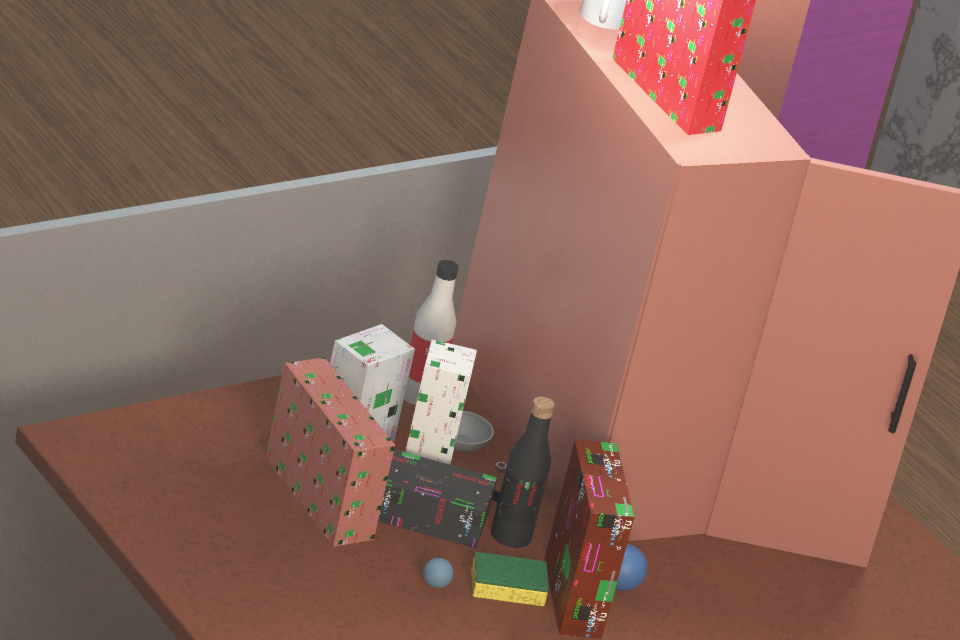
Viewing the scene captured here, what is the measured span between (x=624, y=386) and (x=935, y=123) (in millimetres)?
2399

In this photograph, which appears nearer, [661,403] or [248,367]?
[661,403]

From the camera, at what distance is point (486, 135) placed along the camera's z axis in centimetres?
785.7

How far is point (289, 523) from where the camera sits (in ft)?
17.735

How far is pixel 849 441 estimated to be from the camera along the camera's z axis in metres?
5.476

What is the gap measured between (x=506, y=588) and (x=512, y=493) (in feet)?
0.497

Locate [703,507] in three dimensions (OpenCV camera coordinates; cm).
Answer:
(32.2, 27.0, 555.4)

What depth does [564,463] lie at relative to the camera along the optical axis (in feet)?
18.138

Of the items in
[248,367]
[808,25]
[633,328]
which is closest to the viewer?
[633,328]

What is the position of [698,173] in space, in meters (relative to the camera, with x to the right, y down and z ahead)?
(0.294, -0.197, 5.182)

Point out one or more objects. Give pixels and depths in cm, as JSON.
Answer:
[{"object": "box", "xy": [588, 538], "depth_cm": 522.3}]

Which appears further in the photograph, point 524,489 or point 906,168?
point 906,168

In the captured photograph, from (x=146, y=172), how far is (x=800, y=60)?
1.362 meters

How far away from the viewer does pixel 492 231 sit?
5692 millimetres

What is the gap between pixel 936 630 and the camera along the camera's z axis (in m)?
5.496

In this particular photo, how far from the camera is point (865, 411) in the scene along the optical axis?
214.46 inches

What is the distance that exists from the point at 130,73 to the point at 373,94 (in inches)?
19.86

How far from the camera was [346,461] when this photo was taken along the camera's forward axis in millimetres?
5314
